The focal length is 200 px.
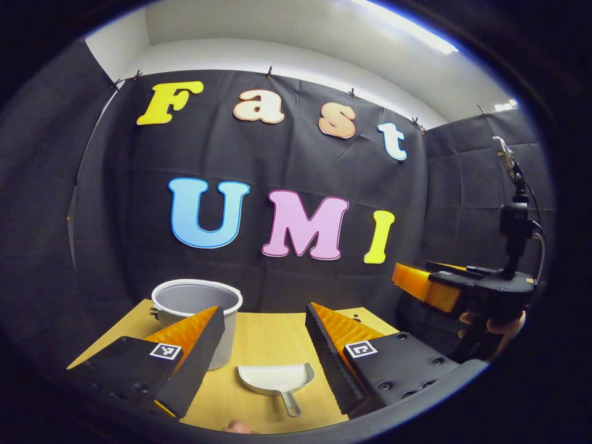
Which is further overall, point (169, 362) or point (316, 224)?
point (316, 224)

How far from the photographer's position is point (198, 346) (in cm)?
6.9

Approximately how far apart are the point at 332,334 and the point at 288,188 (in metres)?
0.454

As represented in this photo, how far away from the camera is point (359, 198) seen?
0.574 metres

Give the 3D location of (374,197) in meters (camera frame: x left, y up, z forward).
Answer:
(-0.254, 0.087, 0.592)

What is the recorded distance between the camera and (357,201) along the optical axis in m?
0.572

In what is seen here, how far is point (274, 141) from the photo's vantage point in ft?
1.584

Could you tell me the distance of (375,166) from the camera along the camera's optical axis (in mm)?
584

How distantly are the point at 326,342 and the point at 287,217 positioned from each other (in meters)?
0.441

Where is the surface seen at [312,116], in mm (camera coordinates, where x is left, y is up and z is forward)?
(-66, 359, 521)

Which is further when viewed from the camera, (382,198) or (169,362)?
(382,198)

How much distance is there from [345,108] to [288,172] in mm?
352

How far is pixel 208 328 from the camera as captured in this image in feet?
0.293

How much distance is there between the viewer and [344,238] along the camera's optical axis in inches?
22.11

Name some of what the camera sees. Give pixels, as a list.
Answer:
- grey garbage bin [194, 307]
- small white dustpan [276, 379]
- wooden desktop [268, 342]

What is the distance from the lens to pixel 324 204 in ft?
1.763

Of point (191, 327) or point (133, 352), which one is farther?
point (191, 327)

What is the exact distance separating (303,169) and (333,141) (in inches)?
6.03
